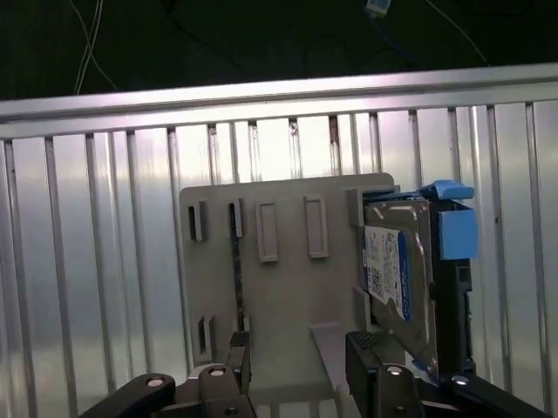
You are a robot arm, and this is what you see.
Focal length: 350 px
1. Quick one: depth of the disk at [397, 274], in m?
0.235 metres
2. Give the depth of the blue rail at [454, 234] relative to the camera. [m]
0.183 metres
3. How far from the camera would you say the surface at [282, 357] is, in m?
0.334 metres
4. Determine the distance from the surface at [282, 357] to the blue rail at [454, 234]. [m]
0.218 metres
5. From this vantage point, how far off is the surface at [554, 205], in m?
0.346 metres
